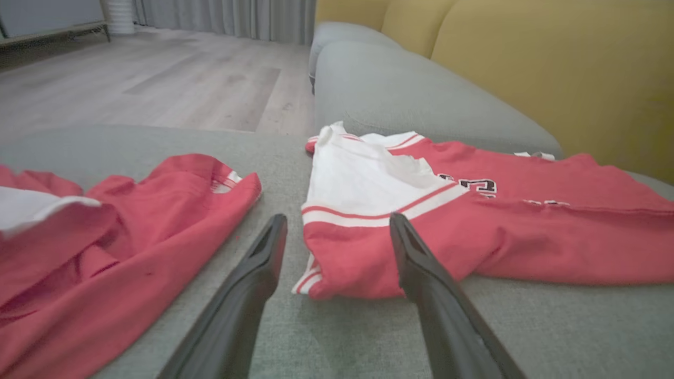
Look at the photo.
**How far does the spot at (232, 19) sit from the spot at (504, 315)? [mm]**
~3703 millimeters

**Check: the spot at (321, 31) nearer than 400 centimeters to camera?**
yes

